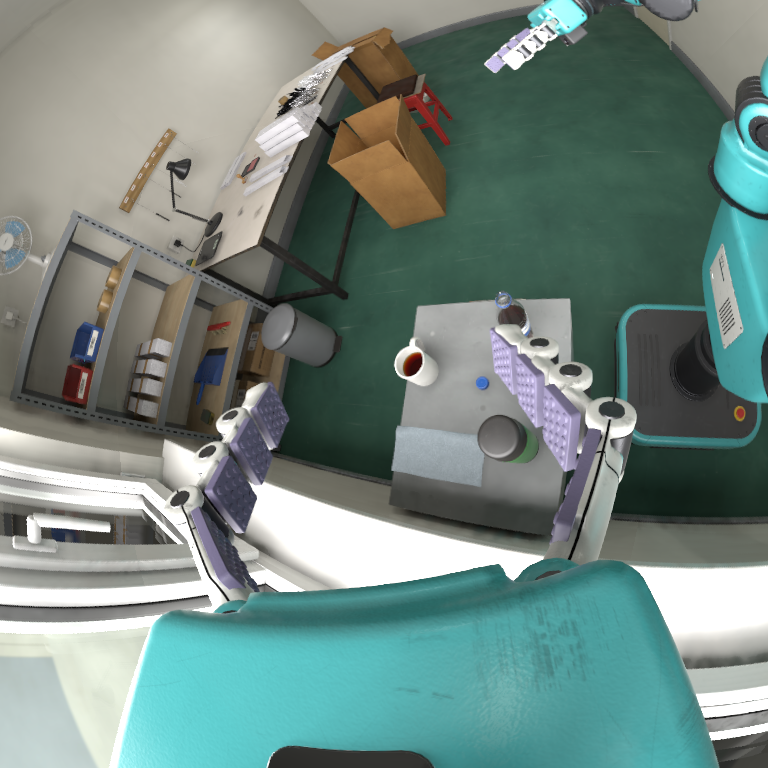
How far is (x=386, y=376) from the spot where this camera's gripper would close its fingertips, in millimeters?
1523

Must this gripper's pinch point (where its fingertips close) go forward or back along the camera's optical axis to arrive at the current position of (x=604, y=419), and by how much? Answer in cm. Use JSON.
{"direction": "back", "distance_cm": 7.4}

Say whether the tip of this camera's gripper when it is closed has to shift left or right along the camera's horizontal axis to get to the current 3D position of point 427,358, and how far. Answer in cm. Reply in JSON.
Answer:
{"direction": "right", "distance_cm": 10.3}

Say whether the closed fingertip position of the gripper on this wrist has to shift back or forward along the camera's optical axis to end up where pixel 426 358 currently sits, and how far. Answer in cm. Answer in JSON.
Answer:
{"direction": "forward", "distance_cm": 64.6}

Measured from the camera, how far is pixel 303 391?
1953 millimetres

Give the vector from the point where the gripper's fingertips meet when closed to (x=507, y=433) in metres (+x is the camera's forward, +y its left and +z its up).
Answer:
(0.334, -0.185, -0.075)

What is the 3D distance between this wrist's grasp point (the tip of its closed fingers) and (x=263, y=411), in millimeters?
54

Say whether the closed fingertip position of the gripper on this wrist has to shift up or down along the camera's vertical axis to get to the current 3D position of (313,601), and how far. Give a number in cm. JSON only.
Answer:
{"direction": "down", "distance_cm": 3.5}

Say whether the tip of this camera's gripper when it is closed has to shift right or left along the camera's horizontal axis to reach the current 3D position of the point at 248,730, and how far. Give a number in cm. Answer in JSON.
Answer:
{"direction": "left", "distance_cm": 1.7}

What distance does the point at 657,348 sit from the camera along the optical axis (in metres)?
0.852

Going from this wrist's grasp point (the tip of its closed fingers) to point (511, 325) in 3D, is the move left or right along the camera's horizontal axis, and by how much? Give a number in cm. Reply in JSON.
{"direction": "right", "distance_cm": 5.6}

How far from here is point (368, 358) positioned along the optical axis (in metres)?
1.756

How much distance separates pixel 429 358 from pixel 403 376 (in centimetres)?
8.0

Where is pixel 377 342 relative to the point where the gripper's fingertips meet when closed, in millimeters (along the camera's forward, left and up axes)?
(1600, 33, 213)

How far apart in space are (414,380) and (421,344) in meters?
0.106

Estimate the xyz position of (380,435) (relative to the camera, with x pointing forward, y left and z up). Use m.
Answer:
(1.612, 0.017, -0.246)

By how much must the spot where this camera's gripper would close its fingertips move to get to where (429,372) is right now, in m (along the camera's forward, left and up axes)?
(0.665, -0.110, 0.027)

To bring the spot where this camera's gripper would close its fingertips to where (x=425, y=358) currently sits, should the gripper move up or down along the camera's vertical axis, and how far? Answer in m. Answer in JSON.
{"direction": "up", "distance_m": 0.059}

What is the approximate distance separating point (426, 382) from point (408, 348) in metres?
0.098

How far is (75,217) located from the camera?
0.866 m
